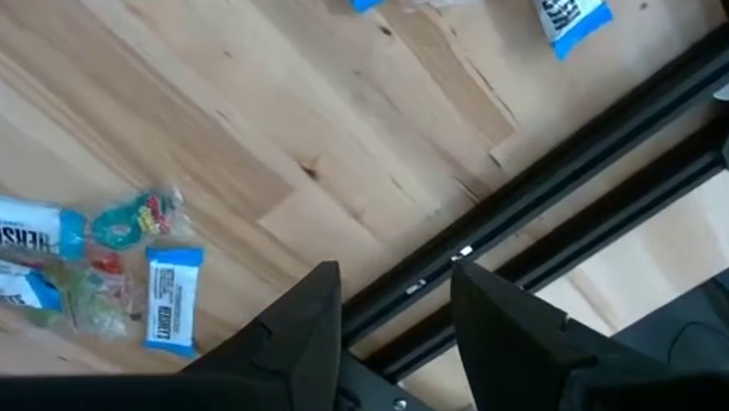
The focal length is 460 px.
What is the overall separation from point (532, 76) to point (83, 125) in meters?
0.245

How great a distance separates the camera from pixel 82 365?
13.01 inches

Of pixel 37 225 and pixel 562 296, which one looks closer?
pixel 37 225

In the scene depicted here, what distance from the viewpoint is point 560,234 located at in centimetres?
30.2

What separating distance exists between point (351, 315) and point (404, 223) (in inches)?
2.98

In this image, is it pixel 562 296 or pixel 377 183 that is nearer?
pixel 377 183

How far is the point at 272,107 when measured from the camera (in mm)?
246

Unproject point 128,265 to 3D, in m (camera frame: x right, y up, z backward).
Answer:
(-0.147, -0.037, -0.282)

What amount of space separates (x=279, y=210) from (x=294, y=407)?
8.87 inches

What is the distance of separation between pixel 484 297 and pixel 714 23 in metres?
0.263

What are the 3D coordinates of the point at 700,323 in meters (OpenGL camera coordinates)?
(0.958, -0.336, -1.302)

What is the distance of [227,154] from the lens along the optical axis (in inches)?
10.14

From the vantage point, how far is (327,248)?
0.982 ft

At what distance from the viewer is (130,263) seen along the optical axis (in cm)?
28.2

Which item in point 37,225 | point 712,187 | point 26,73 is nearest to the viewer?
point 26,73

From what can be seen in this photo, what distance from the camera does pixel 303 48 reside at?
23.2 centimetres

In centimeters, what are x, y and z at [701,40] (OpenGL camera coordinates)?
(18.7, 9.2, -25.2)

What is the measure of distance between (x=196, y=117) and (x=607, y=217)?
255 mm

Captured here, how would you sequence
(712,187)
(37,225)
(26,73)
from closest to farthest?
(26,73)
(37,225)
(712,187)

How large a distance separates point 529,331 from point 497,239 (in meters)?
0.224

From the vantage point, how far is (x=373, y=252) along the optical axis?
0.306 meters

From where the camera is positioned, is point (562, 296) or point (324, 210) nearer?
point (324, 210)

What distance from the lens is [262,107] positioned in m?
0.246
